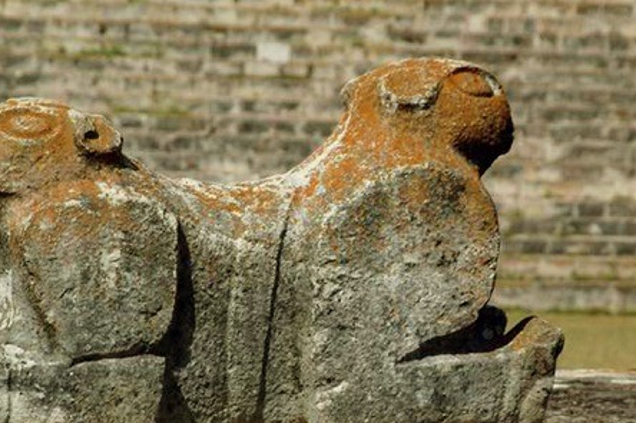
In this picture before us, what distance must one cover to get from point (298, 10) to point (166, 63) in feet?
8.00

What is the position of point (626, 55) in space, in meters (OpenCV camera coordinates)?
(3.26, -1.65, 36.45)

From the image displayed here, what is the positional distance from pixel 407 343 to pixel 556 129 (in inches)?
812

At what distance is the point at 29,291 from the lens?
13.3m

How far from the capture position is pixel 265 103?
3463cm

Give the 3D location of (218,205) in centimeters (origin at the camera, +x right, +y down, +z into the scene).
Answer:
(-40, -2, 1399)

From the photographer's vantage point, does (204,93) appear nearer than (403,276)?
No

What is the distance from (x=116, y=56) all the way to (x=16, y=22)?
4.11 feet

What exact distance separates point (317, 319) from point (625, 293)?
16.2 m

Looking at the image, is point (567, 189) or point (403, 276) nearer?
point (403, 276)

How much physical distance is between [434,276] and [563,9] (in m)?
24.1

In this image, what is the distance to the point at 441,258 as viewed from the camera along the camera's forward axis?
1396 cm

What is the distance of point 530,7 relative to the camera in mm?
38008

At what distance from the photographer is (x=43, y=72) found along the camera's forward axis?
1367 inches

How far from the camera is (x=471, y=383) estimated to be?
1390 centimetres

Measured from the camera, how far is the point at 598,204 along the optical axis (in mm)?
32676

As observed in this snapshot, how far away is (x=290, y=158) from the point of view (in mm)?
33099

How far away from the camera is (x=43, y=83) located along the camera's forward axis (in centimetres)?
3450

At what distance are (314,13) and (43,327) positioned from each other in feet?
79.8

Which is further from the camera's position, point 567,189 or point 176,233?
point 567,189

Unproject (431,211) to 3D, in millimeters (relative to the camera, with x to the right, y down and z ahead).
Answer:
(461, 0, 13973)
